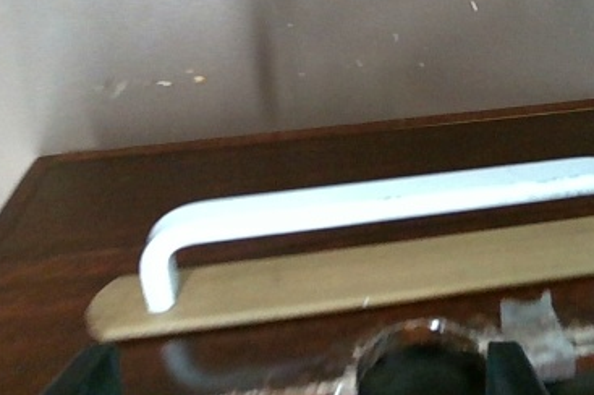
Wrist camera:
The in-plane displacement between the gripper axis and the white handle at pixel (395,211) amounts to 0.028m to the right and 0.033m up.
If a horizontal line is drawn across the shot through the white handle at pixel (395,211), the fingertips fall below it.
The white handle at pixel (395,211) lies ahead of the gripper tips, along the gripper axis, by 0.040m.
